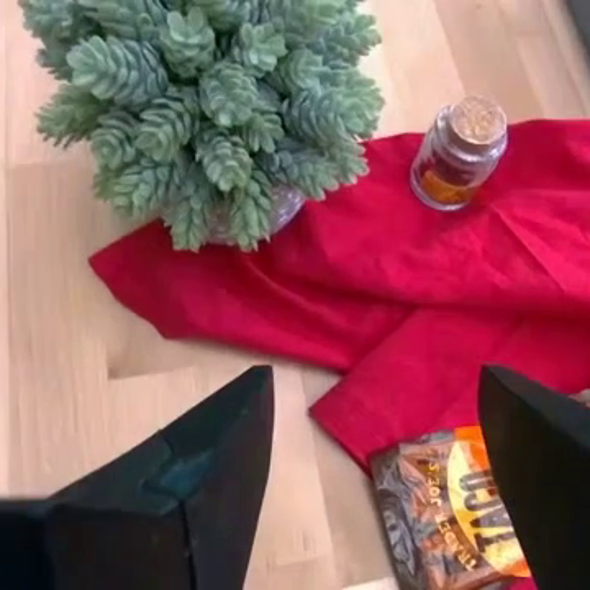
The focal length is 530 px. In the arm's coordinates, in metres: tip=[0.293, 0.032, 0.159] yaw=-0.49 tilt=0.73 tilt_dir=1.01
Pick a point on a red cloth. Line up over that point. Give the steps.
Red cloth: at (577, 281)
Going straight down, the gripper lands at: (330, 453)
Offset right in the image ≈ 0.116 m
Offset up in the image ≈ 0.076 m
Image right, in the arm's axes = (cos(yaw), sin(yaw)) = (cos(-0.49), sin(-0.49)) = (0.882, -0.471)
Image up, in the arm's axes = (-sin(yaw), cos(yaw)) = (0.471, 0.882)
Move = offset right × image right + offset up × image up = 0.116 × (0.882, -0.471) + 0.076 × (0.471, 0.882) = (0.138, 0.012) m
New position = tip + move = (0.293, 0.032) + (0.138, 0.012) = (0.431, 0.044) m
Distance to move = √(0.138² + 0.012²) = 0.139 m
Lined up to begin with (within 0.02 m)? 0.139 ≥ 0.02, so no
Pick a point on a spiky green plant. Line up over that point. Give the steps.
Spiky green plant: at (208, 99)
Going straight down, the gripper lands at: (330, 453)
Offset right in the image ≈ -0.049 m
Offset up in the image ≈ 0.102 m
Image right, in the arm's axes = (cos(yaw), sin(yaw)) = (cos(-0.49), sin(-0.49)) = (0.882, -0.471)
Image up, in the arm's axes = (-sin(yaw), cos(yaw)) = (0.471, 0.882)
Move = offset right × image right + offset up × image up = -0.049 × (0.882, -0.471) + 0.102 × (0.471, 0.882) = (0.005, 0.113) m
New position = tip + move = (0.293, 0.032) + (0.005, 0.113) = (0.298, 0.145) m
Distance to move = √(0.005² + 0.113²) = 0.113 m
Lined up to begin with (within 0.02 m)? 0.113 ≥ 0.02, so no
